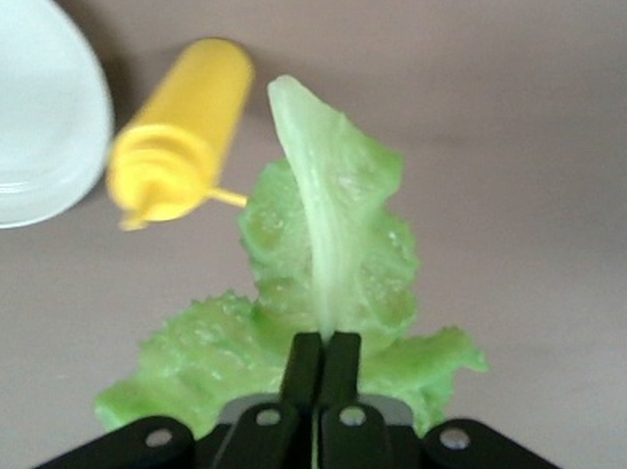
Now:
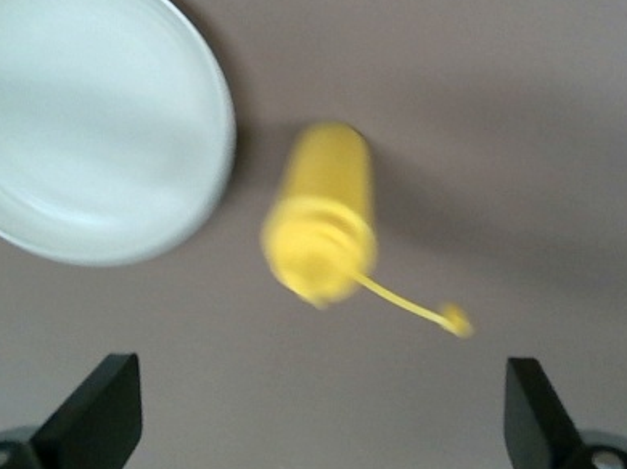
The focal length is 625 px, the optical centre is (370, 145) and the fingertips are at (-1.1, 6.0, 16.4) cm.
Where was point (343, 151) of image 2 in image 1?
[204, 67]
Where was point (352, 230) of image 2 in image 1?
[186, 148]
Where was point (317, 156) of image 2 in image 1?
[176, 78]
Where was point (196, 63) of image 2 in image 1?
[42, 12]
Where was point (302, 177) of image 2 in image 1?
[155, 104]
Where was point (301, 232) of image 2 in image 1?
[134, 162]
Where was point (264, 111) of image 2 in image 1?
[136, 43]
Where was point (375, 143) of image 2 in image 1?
[254, 49]
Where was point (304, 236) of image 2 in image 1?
[137, 166]
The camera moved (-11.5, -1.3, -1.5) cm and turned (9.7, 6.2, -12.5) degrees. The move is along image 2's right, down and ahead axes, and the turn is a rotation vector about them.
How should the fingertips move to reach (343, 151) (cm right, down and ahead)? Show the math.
Same point in image 1: (204, 67)
Lens distortion: small
Corrected for the turn = (204, 67) rotated by (-9.7, -6.2, 12.5) degrees = (142, 129)
Parallax in x = 142 - 343 = -201 px
Pixels from centre = 142 - 370 = -228 px
Depth = (focal length * move right - pixels from centre * move ahead) / parallax = (625 * (-11.5) - (-228) * (-1.5)) / (-201) = (-7187.5 - 342) / (-201) = -7529.5 / (-201) = 37.5 cm
Right of the camera = (x - centre x) * depth / focal length = (343 - 370) * 37.5 / 625 = -1.6 cm
Down from the camera = (y - centre y) * depth / focal length = (151 - 145) * 37.5 / 625 = 0.4 cm
Offset = (right, down, depth) - fingertips = (-1.6, 0.4, 37.5) - (-1.1, 6.0, 16.4) = (-0.5, -5.6, 21.1) cm
Between the fingers? no
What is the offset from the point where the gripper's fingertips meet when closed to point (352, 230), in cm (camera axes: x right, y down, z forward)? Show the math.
Same point in image 1: (186, 148)
Lens distortion: small
Corrected for the turn = (186, 148) rotated by (-9.7, -6.2, 12.5) degrees = (100, 206)
Parallax in x = 100 - 352 = -252 px
Pixels from centre = 100 - 370 = -270 px
Depth = (focal length * move right - pixels from centre * move ahead) / parallax = (625 * (-11.5) - (-270) * (-1.5)) / (-252) = (-7187.5 - 405) / (-252) = -7592.5 / (-252) = 30.1 cm
Right of the camera = (x - centre x) * depth / focal length = (352 - 370) * 30.1 / 625 = -0.9 cm
Down from the camera = (y - centre y) * depth / focal length = (230 - 145) * 30.1 / 625 = 4.1 cm
Offset = (right, down, depth) - fingertips = (-0.9, 4.1, 30.1) - (-1.1, 6.0, 16.4) = (0.2, -1.9, 13.7) cm
Between the fingers? no
